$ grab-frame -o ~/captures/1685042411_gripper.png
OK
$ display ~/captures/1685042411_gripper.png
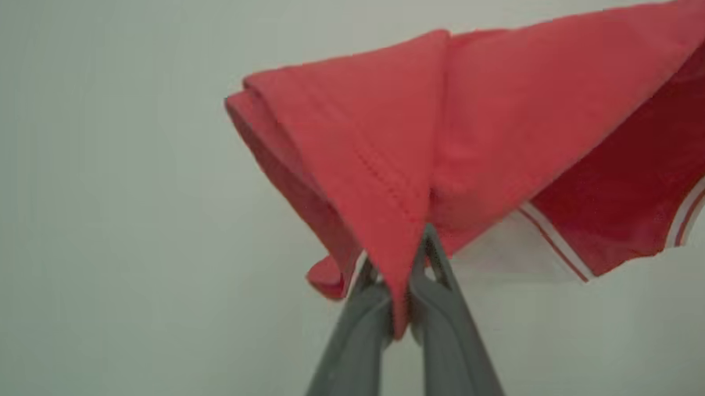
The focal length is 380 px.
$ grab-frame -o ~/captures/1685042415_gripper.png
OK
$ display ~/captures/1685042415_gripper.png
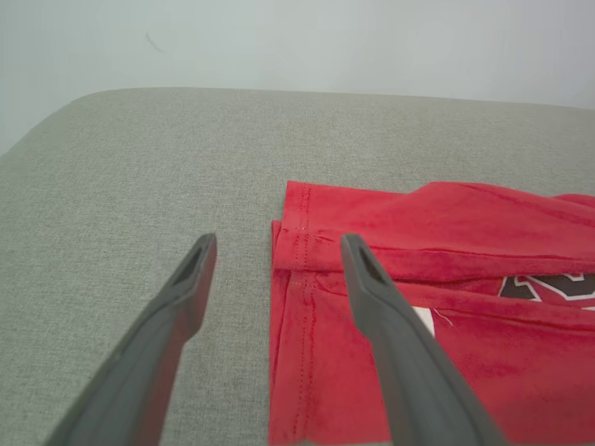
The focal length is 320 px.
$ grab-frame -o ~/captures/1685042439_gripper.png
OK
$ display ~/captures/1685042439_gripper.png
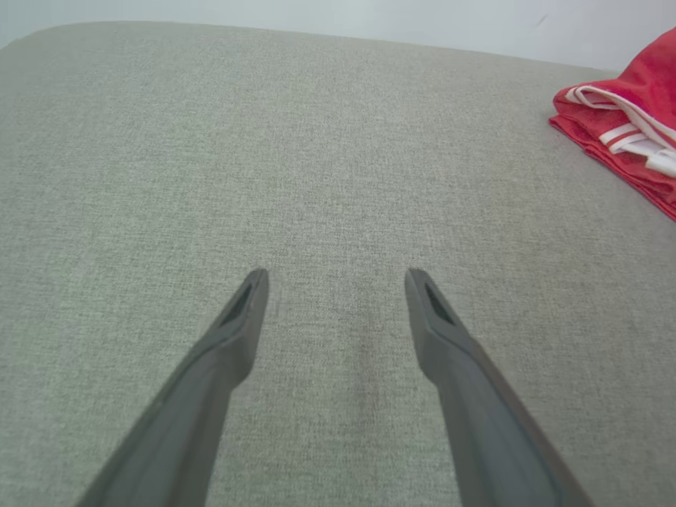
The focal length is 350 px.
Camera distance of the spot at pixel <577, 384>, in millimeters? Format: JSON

{"estimate_mm": 147}

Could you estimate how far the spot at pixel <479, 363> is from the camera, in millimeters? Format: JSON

{"estimate_mm": 70}

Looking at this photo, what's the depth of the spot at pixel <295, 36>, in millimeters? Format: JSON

{"estimate_mm": 320}

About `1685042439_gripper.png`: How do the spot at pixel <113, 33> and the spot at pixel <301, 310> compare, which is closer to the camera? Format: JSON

{"estimate": "spot at pixel <301, 310>"}

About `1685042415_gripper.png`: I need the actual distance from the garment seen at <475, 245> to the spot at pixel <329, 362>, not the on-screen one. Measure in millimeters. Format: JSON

{"estimate_mm": 116}

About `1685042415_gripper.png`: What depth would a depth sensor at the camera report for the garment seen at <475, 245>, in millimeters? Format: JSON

{"estimate_mm": 200}

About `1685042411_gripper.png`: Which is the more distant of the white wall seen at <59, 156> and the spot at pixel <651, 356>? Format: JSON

{"estimate": "spot at pixel <651, 356>"}

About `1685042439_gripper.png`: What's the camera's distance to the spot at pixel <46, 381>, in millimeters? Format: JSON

{"estimate_mm": 130}

